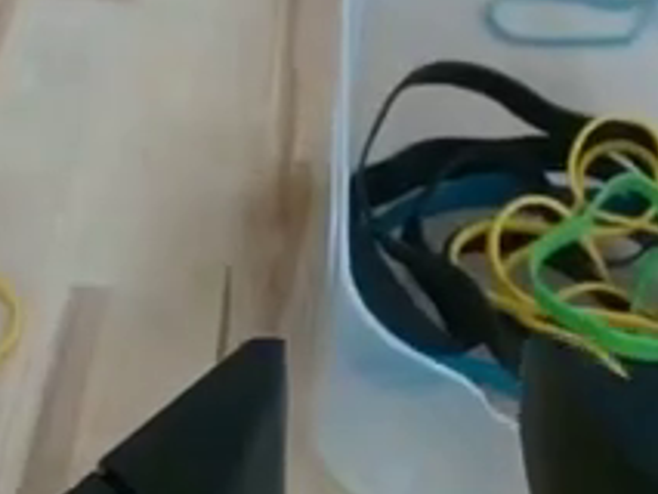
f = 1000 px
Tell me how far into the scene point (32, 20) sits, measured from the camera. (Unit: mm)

Around 355 mm.

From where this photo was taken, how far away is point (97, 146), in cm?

It's about 32.3 cm away.

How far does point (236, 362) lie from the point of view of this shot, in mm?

Close to 99 mm.

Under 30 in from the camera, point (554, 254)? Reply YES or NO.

YES

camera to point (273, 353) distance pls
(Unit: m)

Roughly 0.102 m.

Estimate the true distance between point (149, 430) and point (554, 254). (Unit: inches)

Around 8.7 in, point to point.

